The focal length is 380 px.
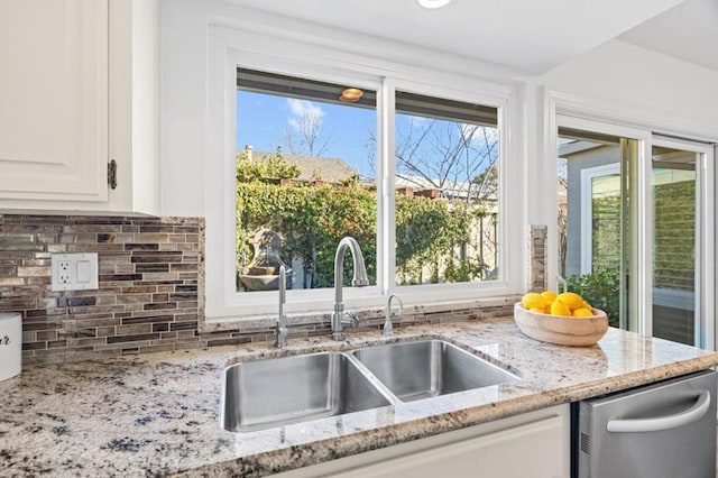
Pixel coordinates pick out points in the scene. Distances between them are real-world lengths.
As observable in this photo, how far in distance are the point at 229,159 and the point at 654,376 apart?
1.57m

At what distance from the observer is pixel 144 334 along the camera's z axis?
1.28 meters

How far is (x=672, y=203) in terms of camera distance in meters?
2.61

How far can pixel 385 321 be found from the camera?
1.56 meters

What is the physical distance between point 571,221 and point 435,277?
37.3 inches

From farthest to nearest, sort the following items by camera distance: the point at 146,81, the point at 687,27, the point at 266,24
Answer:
the point at 687,27, the point at 266,24, the point at 146,81

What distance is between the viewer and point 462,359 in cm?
137

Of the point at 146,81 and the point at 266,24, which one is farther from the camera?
the point at 266,24

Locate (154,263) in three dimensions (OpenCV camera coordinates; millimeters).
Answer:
(-691, 81, 1287)

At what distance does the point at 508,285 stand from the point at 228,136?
4.97 feet

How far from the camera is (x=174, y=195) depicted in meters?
1.34

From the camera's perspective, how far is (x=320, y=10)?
4.69 ft

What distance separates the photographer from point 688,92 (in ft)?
8.07

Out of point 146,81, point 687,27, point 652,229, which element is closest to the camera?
point 146,81

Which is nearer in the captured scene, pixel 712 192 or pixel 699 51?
pixel 699 51

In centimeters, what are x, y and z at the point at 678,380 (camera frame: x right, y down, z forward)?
(97, 43, 116)

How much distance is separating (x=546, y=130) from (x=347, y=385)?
5.26 feet

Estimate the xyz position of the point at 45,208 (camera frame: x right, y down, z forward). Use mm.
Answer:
(-747, -74, 909)

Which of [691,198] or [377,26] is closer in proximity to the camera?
[377,26]

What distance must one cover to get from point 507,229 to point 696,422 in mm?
1053

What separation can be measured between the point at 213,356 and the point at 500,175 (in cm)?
158

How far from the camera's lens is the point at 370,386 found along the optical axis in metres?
1.12

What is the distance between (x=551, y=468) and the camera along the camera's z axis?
0.99 metres
